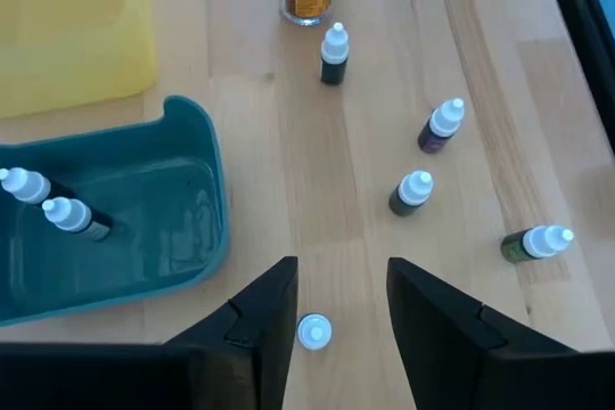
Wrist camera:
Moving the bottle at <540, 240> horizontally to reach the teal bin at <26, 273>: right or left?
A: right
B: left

B: left

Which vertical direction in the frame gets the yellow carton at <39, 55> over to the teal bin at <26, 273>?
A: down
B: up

A: down

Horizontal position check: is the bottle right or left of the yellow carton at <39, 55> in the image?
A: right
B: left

A: right

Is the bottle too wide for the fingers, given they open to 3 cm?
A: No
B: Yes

A: No

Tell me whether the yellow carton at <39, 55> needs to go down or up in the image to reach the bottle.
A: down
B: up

A: down

